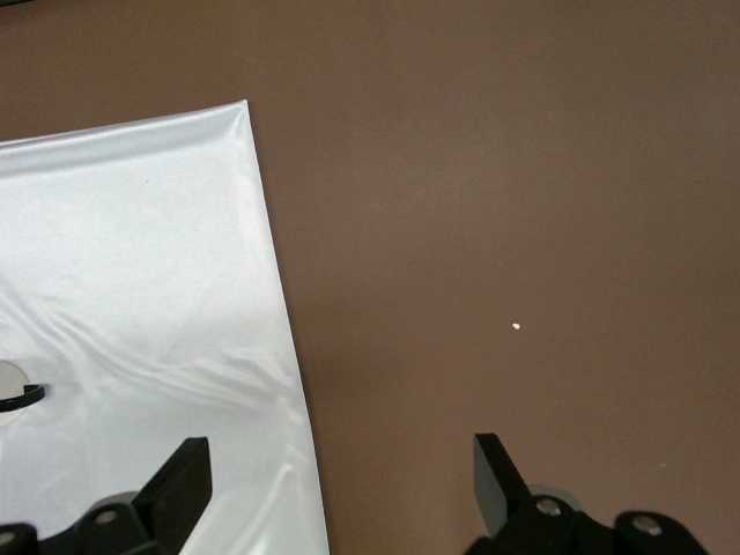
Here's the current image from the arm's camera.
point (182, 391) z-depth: 611 mm
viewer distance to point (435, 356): 614 mm
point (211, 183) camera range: 585 mm
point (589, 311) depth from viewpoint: 611 mm
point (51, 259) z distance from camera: 591 mm
